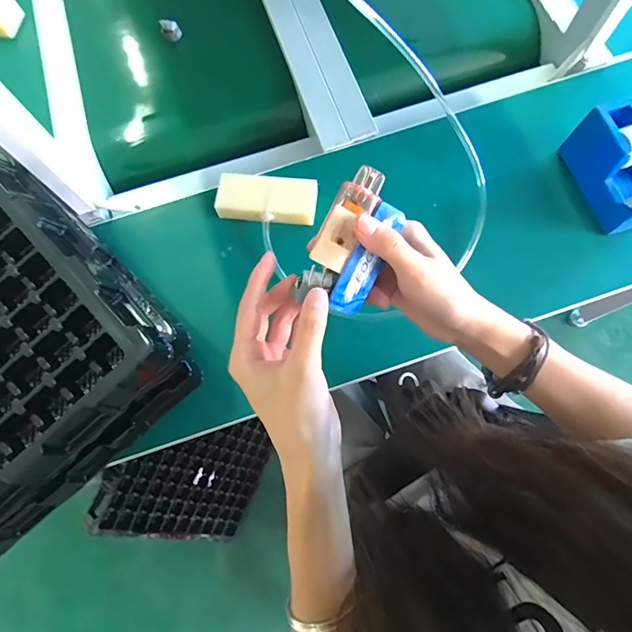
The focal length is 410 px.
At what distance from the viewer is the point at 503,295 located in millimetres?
530

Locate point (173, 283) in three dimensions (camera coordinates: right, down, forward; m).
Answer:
(-0.176, -0.041, 0.505)

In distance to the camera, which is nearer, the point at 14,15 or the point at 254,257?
the point at 254,257

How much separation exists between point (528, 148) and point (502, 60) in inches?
10.42

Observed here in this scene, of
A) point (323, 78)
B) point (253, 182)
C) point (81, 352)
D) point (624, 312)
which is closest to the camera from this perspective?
point (81, 352)

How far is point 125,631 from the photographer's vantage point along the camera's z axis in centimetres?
100.9

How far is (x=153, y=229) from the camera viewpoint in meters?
0.534

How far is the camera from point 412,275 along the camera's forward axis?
0.877 feet

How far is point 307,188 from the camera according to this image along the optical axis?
504 millimetres

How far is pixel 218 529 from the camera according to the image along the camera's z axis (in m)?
1.001

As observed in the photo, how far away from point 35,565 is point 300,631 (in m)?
1.161

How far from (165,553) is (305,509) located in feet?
3.419

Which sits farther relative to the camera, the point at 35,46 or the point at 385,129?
the point at 35,46

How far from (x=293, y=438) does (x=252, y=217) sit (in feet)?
1.064

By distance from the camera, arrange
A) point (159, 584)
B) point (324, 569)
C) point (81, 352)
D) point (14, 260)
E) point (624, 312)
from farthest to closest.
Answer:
1. point (624, 312)
2. point (159, 584)
3. point (14, 260)
4. point (81, 352)
5. point (324, 569)

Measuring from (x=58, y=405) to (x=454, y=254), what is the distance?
46.3cm

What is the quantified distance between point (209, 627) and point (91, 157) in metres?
1.120

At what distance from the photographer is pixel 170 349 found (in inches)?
15.12

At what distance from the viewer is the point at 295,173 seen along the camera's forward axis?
54.4 cm

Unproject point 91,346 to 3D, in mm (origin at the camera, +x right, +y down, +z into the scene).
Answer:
(-197, 27, 359)

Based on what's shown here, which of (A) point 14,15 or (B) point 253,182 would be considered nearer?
(B) point 253,182

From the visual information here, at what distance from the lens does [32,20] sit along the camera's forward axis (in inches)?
24.55

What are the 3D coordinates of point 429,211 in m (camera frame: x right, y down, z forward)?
(0.149, -0.138, 0.534)
